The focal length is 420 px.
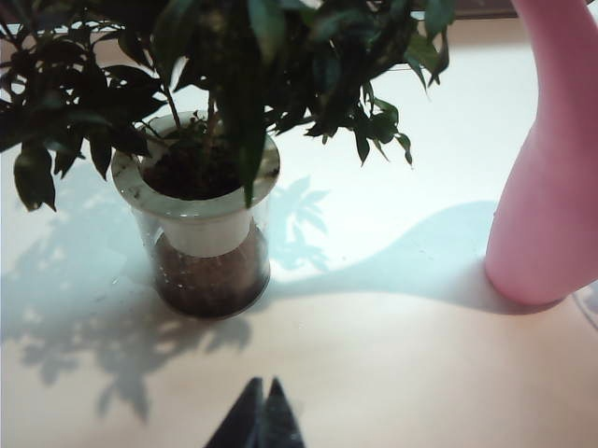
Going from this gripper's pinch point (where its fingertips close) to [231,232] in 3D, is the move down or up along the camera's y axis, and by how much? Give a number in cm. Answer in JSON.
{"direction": "up", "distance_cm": 3.2}

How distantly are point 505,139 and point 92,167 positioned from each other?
52.0 centimetres

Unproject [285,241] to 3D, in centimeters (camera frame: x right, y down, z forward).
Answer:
(-2.2, 1.6, 43.0)

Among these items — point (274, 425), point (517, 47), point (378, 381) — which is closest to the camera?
point (274, 425)

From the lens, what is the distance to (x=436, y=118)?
59.6cm

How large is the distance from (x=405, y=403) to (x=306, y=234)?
7.24 inches

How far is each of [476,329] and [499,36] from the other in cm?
63.0

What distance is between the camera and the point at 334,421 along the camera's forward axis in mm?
321

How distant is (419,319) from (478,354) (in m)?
0.056

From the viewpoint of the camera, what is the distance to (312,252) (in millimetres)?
423

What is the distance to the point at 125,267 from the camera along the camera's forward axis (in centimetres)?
39.4

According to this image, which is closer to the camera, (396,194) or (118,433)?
(118,433)

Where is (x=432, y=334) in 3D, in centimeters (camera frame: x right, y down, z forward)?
(11.0, 9.7, 37.5)

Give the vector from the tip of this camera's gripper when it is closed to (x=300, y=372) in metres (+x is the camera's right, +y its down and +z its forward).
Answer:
(0.004, 0.081, 0.248)

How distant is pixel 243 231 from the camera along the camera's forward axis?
31.7 centimetres

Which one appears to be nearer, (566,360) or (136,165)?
(136,165)

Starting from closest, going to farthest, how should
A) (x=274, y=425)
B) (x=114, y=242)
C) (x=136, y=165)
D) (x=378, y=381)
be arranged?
(x=274, y=425) → (x=136, y=165) → (x=378, y=381) → (x=114, y=242)

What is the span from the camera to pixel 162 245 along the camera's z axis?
0.315m

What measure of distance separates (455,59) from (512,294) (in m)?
0.470

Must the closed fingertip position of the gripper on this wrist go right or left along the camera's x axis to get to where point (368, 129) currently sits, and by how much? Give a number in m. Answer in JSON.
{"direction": "right", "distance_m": 0.046}

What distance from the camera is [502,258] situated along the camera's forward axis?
378mm

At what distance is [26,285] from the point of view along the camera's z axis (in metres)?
0.373

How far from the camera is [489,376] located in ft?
1.163

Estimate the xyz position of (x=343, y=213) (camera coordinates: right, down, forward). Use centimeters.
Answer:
(4.0, -1.3, 46.2)

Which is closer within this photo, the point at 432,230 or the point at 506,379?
the point at 506,379

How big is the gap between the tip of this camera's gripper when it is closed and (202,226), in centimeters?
20.4

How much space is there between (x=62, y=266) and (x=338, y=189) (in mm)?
289
